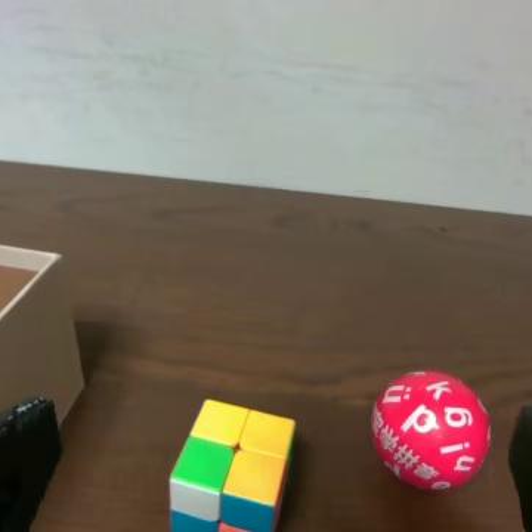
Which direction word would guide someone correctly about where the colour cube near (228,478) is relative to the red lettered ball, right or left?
left
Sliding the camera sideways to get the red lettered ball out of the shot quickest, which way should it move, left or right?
left
